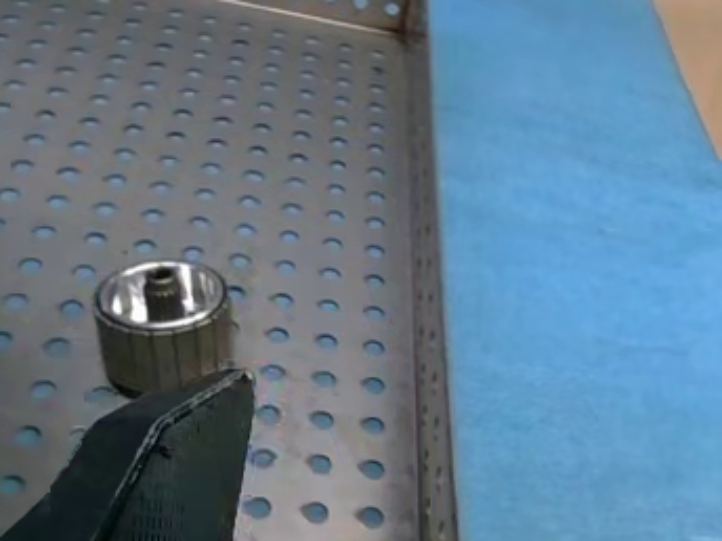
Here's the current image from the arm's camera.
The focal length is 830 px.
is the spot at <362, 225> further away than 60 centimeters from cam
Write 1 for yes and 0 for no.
0
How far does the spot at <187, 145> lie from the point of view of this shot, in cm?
30.3
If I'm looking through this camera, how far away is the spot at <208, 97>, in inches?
12.9
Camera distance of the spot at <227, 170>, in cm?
29.7
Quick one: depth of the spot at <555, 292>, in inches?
10.9
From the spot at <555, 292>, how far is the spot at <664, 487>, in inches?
3.1
